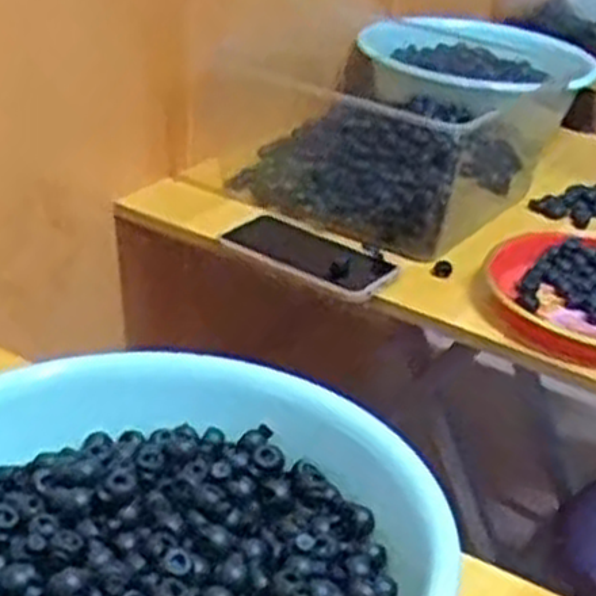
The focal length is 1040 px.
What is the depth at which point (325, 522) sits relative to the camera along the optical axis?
560 mm

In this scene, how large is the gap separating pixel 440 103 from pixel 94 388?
2.113 feet

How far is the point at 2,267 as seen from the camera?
92.2cm

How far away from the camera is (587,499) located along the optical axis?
960 mm

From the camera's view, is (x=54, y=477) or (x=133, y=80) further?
(x=133, y=80)

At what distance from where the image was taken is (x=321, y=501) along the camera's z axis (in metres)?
0.57

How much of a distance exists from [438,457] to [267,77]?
17.51 inches

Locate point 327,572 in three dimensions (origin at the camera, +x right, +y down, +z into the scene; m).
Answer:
(0.015, 0.140, 0.520)

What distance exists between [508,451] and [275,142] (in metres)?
0.57

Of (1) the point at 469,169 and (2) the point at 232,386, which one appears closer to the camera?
(2) the point at 232,386

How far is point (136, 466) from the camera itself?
22.84 inches

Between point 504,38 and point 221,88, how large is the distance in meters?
0.36

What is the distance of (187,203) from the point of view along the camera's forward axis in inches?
40.43

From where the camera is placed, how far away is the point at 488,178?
3.493ft

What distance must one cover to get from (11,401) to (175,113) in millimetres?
538

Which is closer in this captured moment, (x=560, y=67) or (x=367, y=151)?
(x=367, y=151)

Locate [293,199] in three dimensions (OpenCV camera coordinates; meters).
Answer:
(-0.004, -0.096, 1.031)

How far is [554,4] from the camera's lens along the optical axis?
157.9cm

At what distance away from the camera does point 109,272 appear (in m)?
1.02

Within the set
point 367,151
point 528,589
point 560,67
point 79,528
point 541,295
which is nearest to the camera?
point 79,528

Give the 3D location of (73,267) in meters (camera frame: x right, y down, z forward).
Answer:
(-0.208, -0.028, 0.973)

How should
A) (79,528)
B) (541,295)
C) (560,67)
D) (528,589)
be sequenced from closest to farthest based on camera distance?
(79,528) < (528,589) < (541,295) < (560,67)

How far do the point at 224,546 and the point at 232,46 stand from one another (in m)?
0.70
